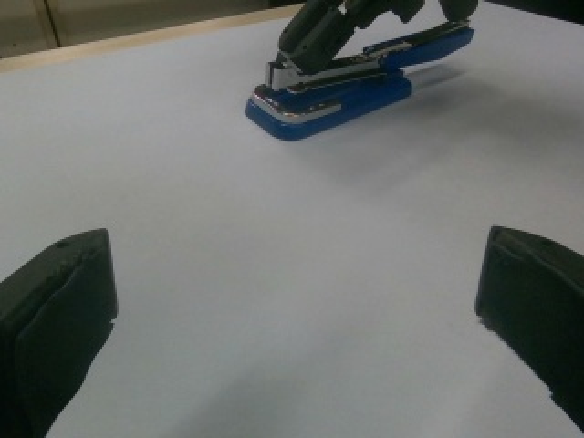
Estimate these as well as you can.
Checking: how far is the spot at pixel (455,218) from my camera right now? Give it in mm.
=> About 221 mm.
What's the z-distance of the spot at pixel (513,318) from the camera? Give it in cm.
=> The camera is 8.5 cm from the spot at pixel (513,318).
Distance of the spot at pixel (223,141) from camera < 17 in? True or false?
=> True.
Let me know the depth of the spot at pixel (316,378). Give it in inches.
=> Estimated at 5.8 in.
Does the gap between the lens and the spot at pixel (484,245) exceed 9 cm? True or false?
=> True.
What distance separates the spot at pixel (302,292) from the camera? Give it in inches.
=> Around 6.9 in.
